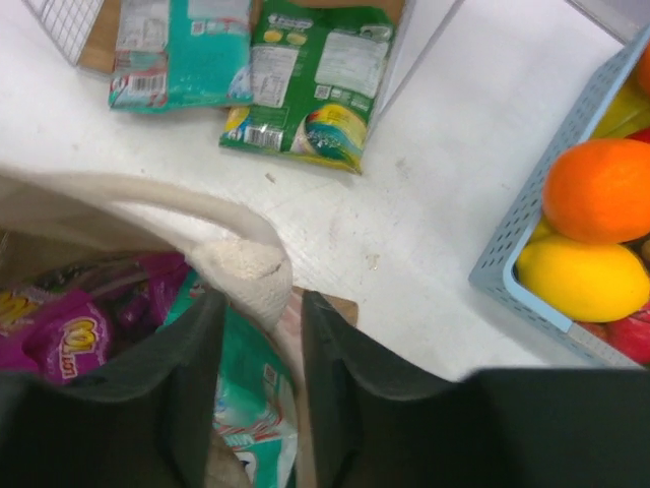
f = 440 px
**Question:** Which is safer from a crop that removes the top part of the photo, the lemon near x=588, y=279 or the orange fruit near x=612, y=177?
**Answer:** the lemon

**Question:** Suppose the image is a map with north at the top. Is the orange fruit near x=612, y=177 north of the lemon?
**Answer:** yes

